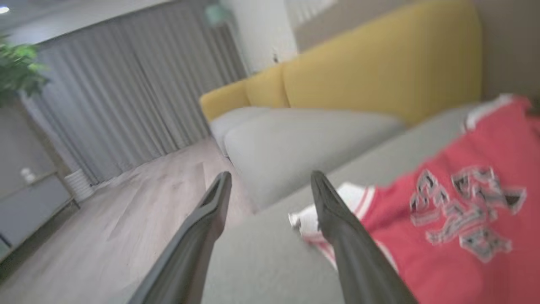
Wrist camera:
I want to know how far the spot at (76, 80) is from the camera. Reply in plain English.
Judging by eye, the spot at (76, 80) is 271 cm from the camera.

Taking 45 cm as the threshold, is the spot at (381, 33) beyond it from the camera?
Yes.

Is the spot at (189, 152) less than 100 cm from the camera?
No.

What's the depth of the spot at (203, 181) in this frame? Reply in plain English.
In this image, the depth of the spot at (203, 181) is roughly 171 cm.

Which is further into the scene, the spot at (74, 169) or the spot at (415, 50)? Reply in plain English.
Ranking the spot at (74, 169) and the spot at (415, 50) by depth, the farther comes out as the spot at (74, 169).

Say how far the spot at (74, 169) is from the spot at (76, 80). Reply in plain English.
Taking depth into account, the spot at (74, 169) and the spot at (76, 80) are 123 cm apart.

